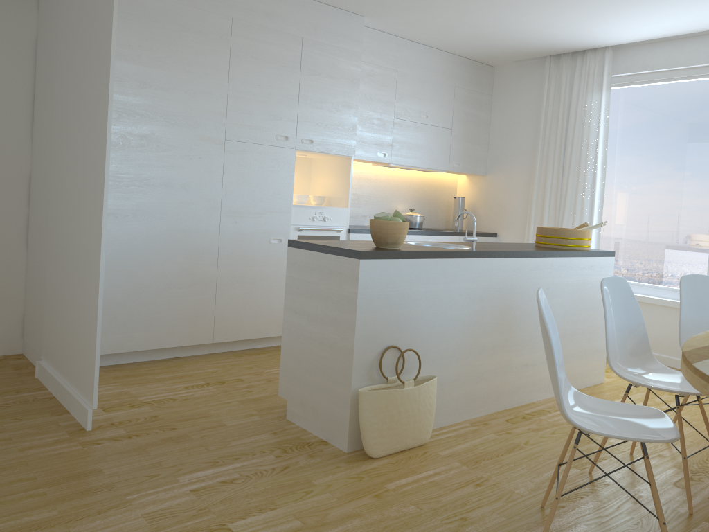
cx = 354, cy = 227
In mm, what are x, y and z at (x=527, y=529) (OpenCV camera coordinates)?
(644, 1126, 2284)

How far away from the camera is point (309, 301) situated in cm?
313

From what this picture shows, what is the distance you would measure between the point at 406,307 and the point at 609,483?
1194mm

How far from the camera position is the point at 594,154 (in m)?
5.58

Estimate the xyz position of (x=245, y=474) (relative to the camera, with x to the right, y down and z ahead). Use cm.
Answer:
(-46, 104, 257)

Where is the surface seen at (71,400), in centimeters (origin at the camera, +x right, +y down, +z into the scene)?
(-144, 88, 312)

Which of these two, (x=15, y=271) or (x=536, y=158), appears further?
(x=536, y=158)

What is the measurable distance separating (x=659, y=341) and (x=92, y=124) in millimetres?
4619

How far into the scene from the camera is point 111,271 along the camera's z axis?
389 cm

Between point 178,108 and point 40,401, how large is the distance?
1973 millimetres

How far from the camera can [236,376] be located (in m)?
3.95

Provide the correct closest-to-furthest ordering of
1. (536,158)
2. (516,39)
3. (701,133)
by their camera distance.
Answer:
(701,133), (516,39), (536,158)

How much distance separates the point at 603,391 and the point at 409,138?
9.10 ft

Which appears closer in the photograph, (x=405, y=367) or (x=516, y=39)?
(x=405, y=367)

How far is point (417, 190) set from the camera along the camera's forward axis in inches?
254

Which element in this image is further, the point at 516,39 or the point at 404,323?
the point at 516,39

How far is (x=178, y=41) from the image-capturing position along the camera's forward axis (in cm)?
405

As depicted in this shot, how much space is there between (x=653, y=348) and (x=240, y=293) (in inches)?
136

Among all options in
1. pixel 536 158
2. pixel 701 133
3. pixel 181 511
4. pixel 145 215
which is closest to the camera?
pixel 181 511

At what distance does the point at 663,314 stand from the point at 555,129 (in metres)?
1.93

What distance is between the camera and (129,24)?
384 cm

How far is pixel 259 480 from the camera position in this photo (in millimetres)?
2533

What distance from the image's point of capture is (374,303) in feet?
9.55
